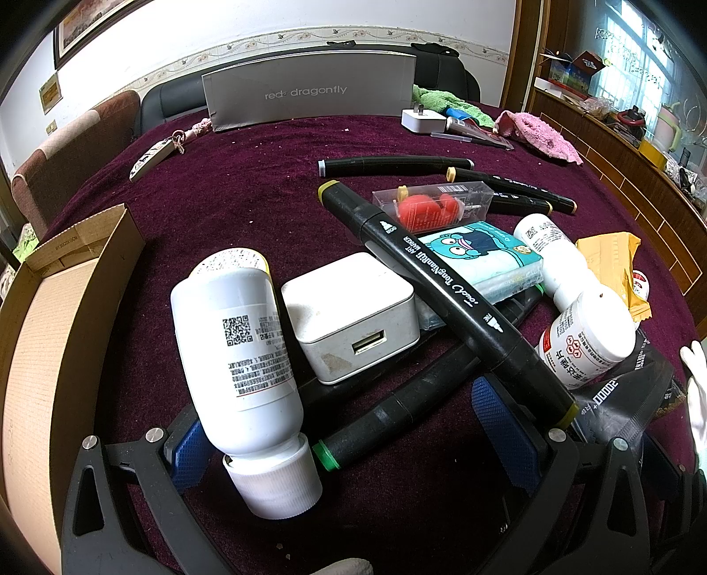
I need the depth offset of the dark maroon cloth at 248,177 relative to the point at 275,514, please. Answer in millimeters. Roughly is fine. Write skip for anything that's not in the picture.

about 154 millimetres

Let me check the distance from the point at 178,353 to the point at 515,176. Answer in millimeters. Roughly is fine.

about 335 millimetres

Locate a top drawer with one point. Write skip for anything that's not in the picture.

skip

the depth at the point at 225,108 (millimeters)? Roughly is fine.

about 275 millimetres

Where in the image do you see a white USB charger, and how far from the camera (in millimeters)? Write skip for anything that's not in the picture.

354,318, 89 millimetres

